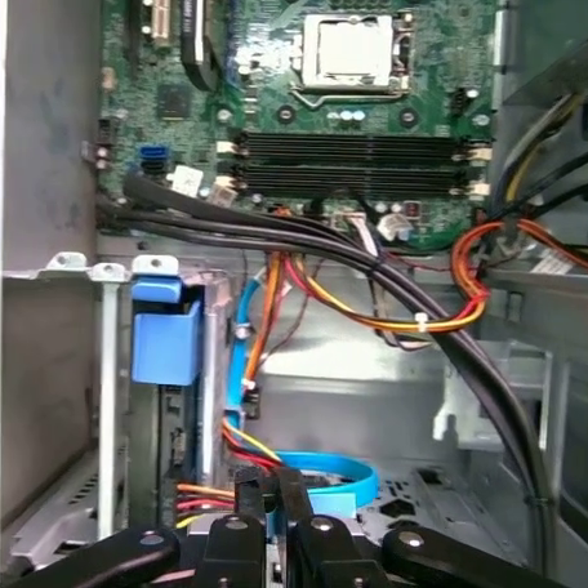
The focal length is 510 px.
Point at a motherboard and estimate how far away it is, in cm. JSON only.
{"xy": [329, 94], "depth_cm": 31.9}
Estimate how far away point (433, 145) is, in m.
0.311
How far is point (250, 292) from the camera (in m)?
0.280
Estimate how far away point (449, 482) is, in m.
0.333
